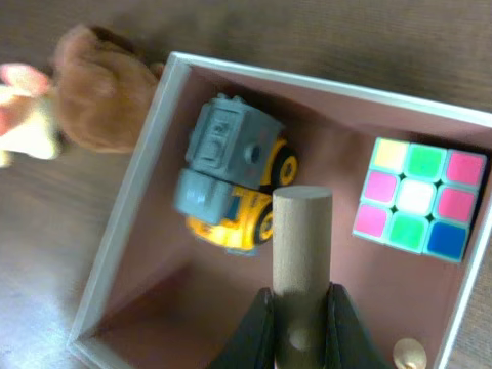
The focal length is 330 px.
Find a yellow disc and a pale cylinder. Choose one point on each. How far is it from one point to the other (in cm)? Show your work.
Yellow disc: pixel (289, 167), depth: about 25.0 cm
Pale cylinder: pixel (300, 201), depth: about 8.4 cm
Gap in the image plane: about 1.7 cm
Depth gap = 25.0 - 8.4 = 16.6 cm
Distance = sqrt(gap in the image plane^2 + depth gap^2) = sqrt(1.7^2 + 16.6^2) = 16.7 cm
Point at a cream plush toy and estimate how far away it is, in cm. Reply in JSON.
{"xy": [11, 113], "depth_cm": 32.1}
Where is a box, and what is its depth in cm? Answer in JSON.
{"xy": [171, 290], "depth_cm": 27.5}
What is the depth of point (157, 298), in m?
0.26
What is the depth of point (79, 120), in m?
0.27
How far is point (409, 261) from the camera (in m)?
0.23
